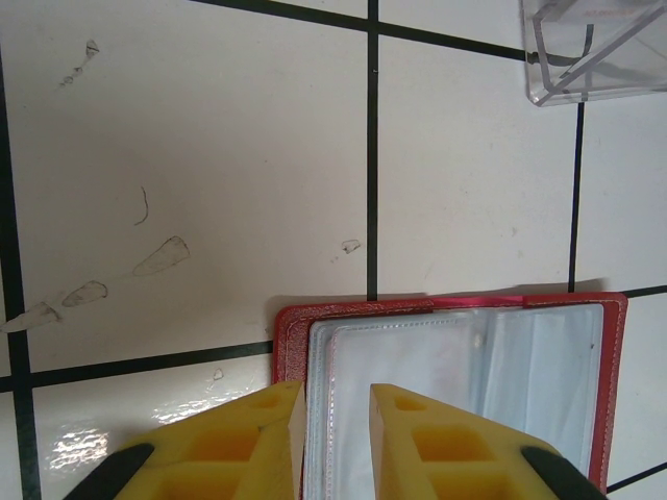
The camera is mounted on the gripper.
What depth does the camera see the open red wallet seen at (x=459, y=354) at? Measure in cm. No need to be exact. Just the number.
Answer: 15
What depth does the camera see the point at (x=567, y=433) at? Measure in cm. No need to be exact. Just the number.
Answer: 18
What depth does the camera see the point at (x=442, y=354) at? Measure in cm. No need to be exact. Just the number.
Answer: 15
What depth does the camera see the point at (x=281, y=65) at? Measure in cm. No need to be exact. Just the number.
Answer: 12
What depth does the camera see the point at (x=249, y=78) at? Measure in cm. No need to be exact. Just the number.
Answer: 12
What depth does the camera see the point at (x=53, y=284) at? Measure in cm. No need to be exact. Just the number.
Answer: 10
